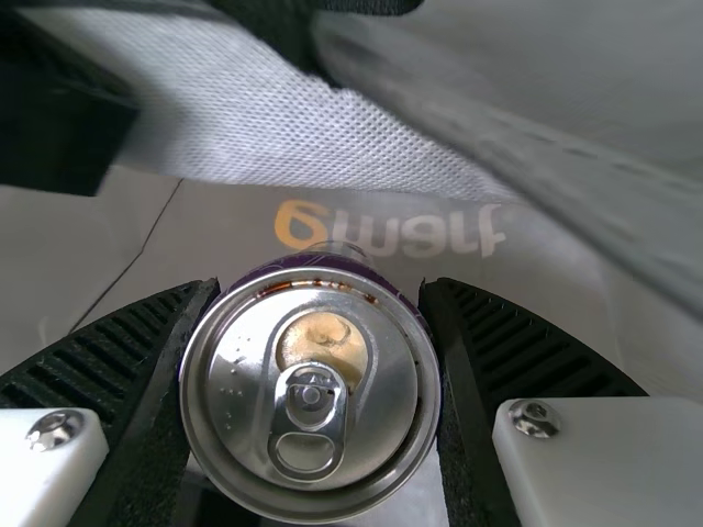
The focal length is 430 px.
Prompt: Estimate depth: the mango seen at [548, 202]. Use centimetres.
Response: The camera can't see the mango from here.

Prompt: How far off is the black-and-purple drink can seen at [313, 384] from whoever took this picture? Use centimetres.
Response: approximately 8.7 cm

